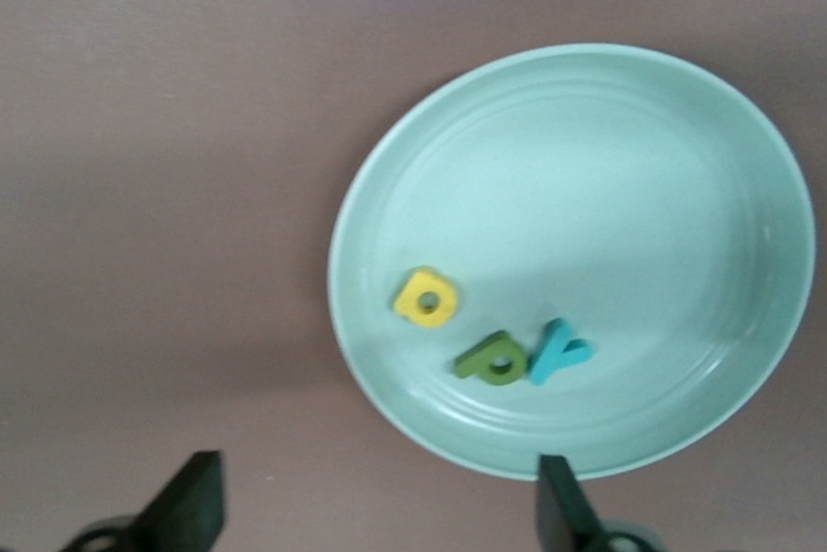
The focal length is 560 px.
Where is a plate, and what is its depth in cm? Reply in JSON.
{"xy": [600, 187], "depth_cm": 23.6}
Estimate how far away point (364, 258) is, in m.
0.241
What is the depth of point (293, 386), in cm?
28.8
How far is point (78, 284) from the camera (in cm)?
27.1
